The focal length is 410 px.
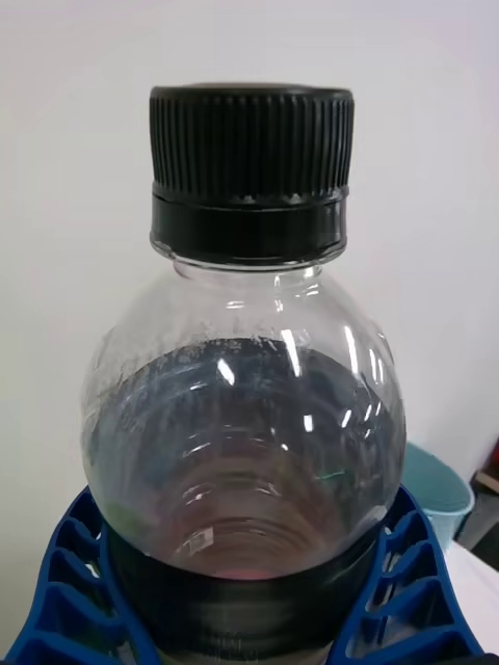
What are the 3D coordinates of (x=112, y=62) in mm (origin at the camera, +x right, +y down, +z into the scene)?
(-72, -145, 216)

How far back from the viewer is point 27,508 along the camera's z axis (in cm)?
27.7

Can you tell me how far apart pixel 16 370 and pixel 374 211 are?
35.8cm

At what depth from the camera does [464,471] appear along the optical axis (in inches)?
43.73

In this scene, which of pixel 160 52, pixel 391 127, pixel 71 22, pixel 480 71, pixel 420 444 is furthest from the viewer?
pixel 420 444

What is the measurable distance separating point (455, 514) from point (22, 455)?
1.330 ft

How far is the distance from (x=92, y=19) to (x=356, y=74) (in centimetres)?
22.3

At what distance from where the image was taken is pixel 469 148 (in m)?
0.506

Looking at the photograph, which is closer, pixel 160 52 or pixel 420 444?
pixel 160 52

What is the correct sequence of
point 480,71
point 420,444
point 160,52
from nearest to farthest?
point 160,52
point 480,71
point 420,444

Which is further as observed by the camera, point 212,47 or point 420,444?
point 420,444

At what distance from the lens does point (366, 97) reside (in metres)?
0.355

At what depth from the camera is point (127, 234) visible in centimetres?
25.6

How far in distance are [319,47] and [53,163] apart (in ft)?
0.714

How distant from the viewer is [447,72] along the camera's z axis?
420 mm

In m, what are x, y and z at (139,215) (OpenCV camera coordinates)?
(-0.068, -0.075, 0.257)

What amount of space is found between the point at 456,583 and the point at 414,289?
0.470m

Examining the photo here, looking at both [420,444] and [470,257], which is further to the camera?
[420,444]

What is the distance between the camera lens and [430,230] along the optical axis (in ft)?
1.686

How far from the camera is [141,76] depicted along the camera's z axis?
22.8cm

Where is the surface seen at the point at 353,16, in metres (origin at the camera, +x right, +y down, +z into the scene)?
(0.082, -0.247, 0.313)

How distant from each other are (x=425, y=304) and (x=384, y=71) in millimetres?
322

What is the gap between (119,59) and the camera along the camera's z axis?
0.217 meters
